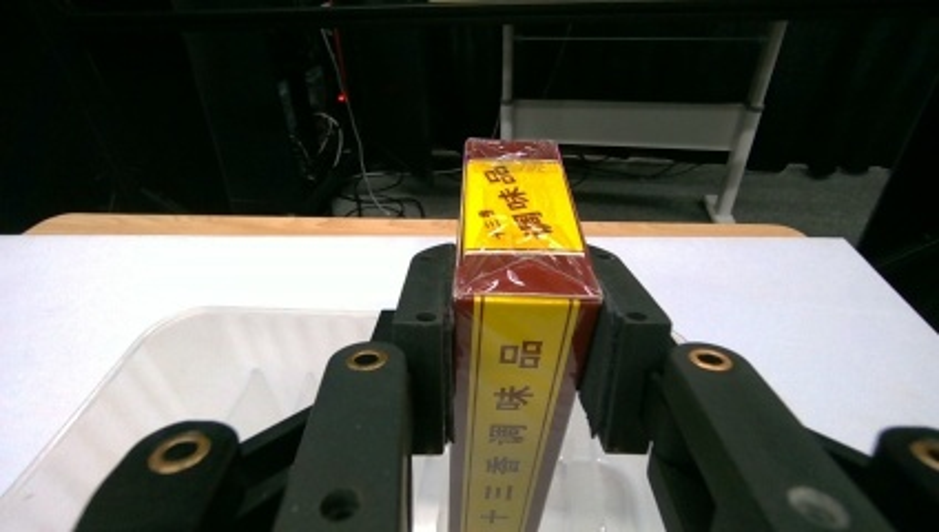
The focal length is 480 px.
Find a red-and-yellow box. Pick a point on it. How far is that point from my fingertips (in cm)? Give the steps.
Where the fingertips would meet: pixel (506, 293), depth: about 11.2 cm
Red-and-yellow box: pixel (525, 287), depth: about 8.1 cm
Forward = object depth - fingertip depth = 8.1 - 11.2 = -3.1 cm
Right of the fingertips: about 0.1 cm
Down from the fingertips: about -0.3 cm
Distance = sqrt(forward^2 + right^2 + down^2) = sqrt((-3.1)^2 + 0.1^2 + (-0.3)^2) = 3.1 cm
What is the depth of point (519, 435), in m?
0.098
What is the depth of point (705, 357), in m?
0.072
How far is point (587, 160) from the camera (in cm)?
214.1
